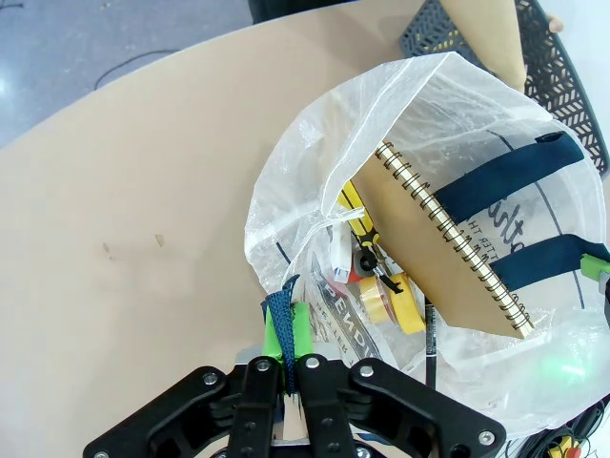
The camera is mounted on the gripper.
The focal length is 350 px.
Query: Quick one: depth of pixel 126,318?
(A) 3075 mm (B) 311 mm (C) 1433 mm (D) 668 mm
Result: B
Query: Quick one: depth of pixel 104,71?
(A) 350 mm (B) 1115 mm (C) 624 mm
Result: B
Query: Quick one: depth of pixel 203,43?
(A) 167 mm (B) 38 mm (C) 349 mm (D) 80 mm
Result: C
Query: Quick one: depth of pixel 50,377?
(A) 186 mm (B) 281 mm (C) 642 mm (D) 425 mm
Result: B
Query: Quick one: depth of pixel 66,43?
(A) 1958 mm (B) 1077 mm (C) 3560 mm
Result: B
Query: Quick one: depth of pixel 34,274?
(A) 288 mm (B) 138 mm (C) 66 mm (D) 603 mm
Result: A
